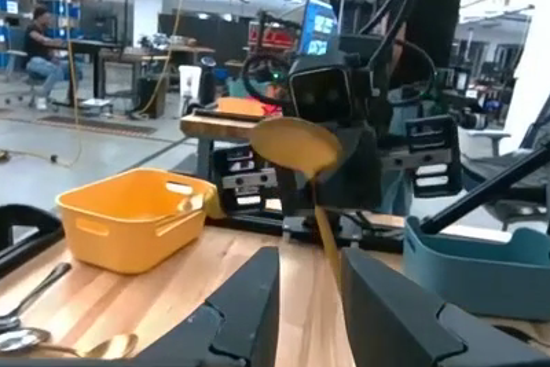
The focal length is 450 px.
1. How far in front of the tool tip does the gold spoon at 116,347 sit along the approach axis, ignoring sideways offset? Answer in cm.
about 23.5cm
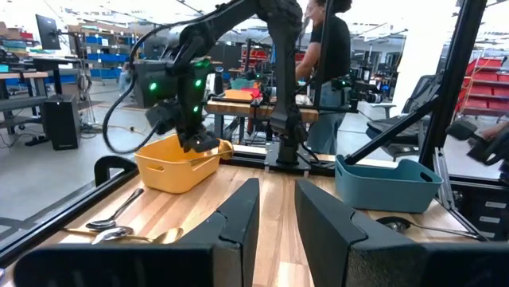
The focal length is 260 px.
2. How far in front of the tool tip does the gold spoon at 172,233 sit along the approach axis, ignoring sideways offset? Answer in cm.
about 24.1cm
